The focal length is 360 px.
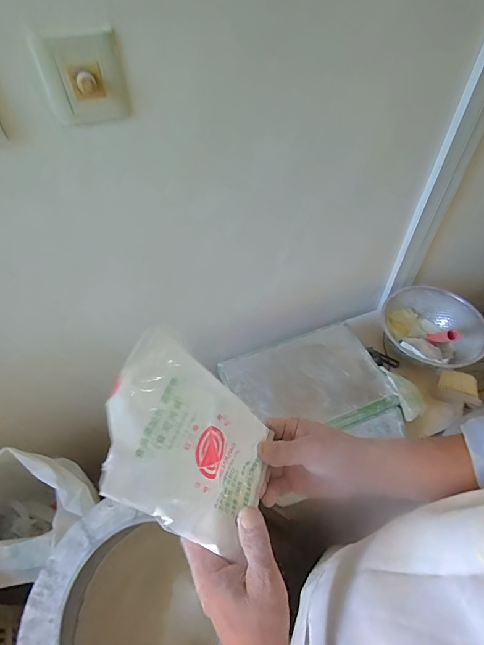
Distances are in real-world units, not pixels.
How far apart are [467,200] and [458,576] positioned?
4.797ft

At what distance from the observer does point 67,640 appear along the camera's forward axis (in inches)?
24.82

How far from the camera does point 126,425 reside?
10.33 inches

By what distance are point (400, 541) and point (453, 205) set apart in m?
1.372

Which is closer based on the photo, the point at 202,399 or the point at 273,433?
the point at 202,399

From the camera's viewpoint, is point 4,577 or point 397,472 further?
point 4,577

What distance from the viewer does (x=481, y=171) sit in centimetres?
119.3

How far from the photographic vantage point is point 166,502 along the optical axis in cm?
26.9

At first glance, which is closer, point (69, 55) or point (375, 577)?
point (375, 577)

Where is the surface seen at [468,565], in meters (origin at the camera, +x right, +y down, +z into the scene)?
(0.131, 0.141, 0.210)

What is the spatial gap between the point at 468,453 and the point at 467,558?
0.544ft

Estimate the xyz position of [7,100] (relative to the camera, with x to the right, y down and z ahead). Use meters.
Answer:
(-0.264, -0.251, 0.410)

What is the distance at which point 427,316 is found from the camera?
0.978 m

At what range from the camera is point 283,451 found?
0.353 m

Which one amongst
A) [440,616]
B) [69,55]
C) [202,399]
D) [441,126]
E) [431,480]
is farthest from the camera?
[441,126]

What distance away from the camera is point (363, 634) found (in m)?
0.248

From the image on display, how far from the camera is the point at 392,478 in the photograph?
354mm

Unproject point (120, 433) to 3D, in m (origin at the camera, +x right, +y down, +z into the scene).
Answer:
(-0.087, 0.079, 0.259)

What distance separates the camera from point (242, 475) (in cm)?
33.7

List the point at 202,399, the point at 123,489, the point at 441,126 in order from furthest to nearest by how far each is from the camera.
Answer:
the point at 441,126 > the point at 202,399 > the point at 123,489

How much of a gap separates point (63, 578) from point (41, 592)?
3.9 cm

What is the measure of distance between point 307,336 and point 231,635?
0.637 metres

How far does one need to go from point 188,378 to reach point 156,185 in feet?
1.798
